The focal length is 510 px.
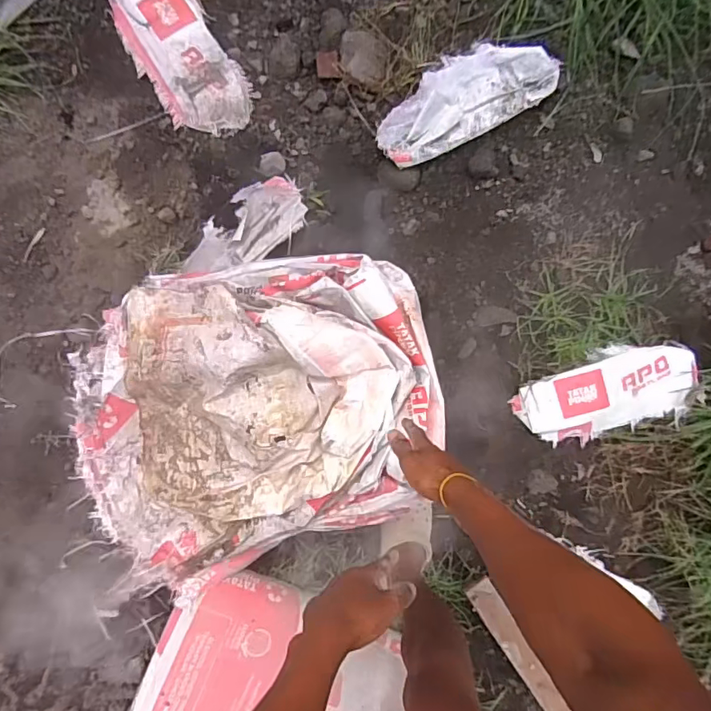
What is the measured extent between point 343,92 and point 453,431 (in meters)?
0.763

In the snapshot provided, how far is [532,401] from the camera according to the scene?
3.662 ft

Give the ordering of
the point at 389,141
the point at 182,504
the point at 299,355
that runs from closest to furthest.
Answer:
the point at 299,355 < the point at 182,504 < the point at 389,141

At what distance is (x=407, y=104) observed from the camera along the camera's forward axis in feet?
3.456

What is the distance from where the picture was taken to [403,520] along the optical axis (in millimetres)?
1104

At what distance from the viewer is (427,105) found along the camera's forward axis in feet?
3.465

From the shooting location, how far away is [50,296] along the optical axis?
107.6 cm

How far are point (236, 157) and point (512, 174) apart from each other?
59.0 cm

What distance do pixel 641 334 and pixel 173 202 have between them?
3.432 ft

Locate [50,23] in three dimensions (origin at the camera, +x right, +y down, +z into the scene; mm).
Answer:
(-623, -679, 1039)

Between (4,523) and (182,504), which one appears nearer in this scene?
(182,504)

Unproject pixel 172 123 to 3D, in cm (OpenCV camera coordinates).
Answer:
(-38.0, -48.2, 105.5)

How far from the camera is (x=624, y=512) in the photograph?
1128 mm

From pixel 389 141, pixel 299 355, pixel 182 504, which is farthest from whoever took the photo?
pixel 389 141

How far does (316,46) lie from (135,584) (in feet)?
3.780

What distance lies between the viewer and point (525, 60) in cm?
106.0

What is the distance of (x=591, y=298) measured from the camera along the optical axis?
3.634ft

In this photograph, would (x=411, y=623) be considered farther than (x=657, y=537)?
No

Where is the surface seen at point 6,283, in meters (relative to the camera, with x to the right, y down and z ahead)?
(-0.731, -0.152, 1.063)

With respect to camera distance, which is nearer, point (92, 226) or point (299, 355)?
point (299, 355)

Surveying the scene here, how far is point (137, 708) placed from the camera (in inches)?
40.02

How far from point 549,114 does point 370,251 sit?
1.593 feet

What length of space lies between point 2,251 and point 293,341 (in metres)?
0.722
